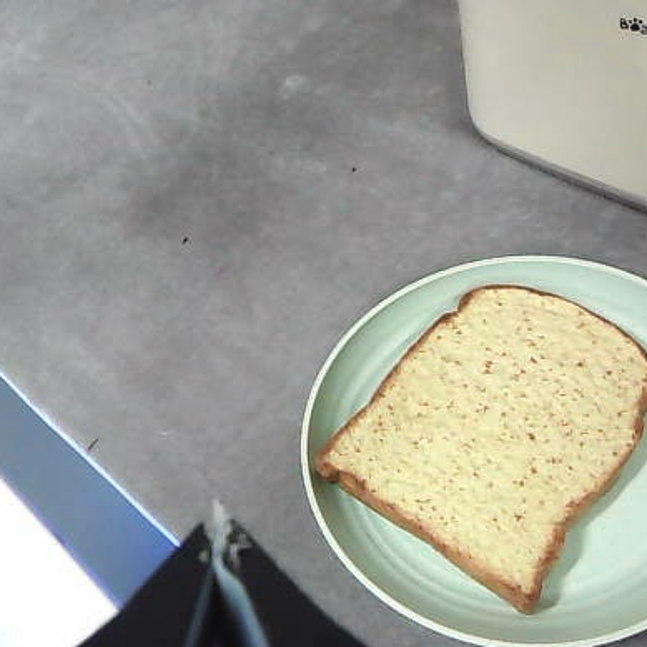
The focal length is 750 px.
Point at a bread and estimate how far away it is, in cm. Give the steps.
Pixel: (503, 423)
Endpoints: (421, 537), (578, 306)
Size in pixels = sqrt((578 - 421)^2 + (537 - 306)^2) = 279 px
Actual size ≈ 14.0 cm
Depth = focal length * actual size / size in pixels = 750 * 14.0 / 279 = 37.6 cm
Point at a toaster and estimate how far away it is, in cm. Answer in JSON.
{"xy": [614, 92], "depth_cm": 34.3}
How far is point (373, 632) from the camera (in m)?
0.35
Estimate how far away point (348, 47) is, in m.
0.54
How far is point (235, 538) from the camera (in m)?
0.12
